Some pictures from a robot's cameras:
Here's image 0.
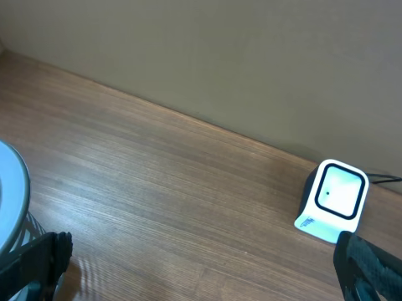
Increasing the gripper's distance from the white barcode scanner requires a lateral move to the left.
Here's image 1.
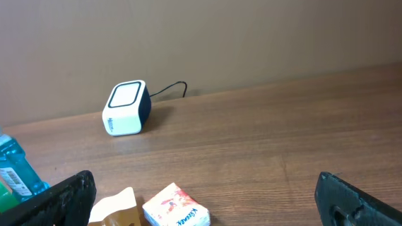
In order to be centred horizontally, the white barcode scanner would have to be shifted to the right.
